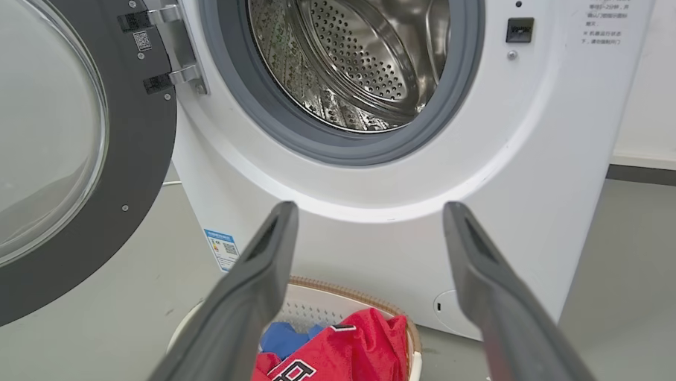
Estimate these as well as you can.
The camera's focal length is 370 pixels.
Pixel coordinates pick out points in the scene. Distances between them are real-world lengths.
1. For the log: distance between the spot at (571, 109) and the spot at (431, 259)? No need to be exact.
26 cm
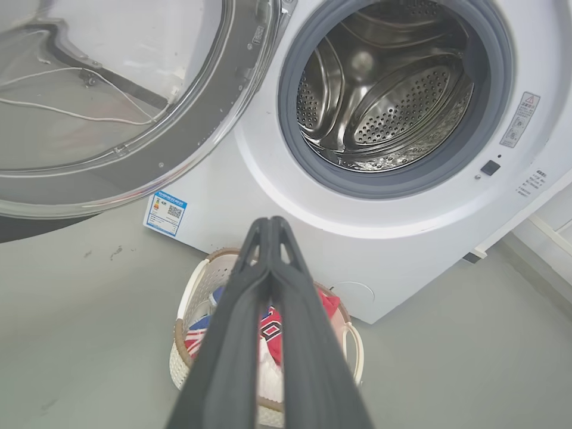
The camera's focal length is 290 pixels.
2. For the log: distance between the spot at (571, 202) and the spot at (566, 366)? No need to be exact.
90 cm
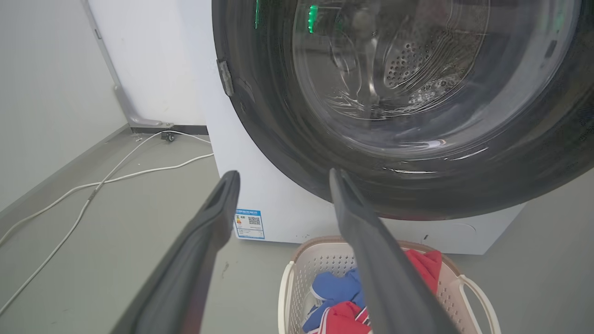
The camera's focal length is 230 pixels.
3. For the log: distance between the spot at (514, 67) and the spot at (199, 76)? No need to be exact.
46 cm
